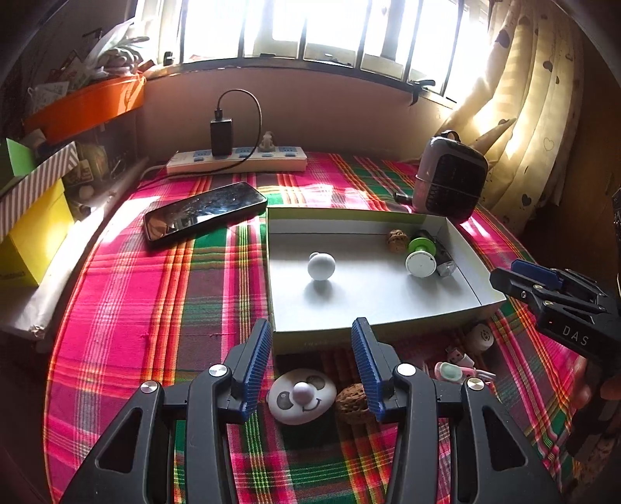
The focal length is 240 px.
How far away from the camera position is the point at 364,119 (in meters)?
0.51

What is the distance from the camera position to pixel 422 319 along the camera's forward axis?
0.539 ft

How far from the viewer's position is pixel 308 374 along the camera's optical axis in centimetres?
15.0

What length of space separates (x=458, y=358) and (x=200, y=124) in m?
0.62

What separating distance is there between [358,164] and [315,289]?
0.37m

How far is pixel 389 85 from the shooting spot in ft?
1.50

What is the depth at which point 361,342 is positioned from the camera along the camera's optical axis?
99 millimetres

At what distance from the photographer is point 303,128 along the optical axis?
0.51m

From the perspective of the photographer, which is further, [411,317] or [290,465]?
[411,317]

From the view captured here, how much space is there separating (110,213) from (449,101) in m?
0.86

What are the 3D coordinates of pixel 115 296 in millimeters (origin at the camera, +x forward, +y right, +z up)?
(178, -194, -33)

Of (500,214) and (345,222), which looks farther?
(500,214)

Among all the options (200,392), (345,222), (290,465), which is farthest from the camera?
(345,222)

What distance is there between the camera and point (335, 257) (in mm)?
251

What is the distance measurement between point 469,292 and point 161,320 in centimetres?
32.5

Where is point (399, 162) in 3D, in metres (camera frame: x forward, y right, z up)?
(0.569, 0.240, 0.270)

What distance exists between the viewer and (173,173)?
1.146ft

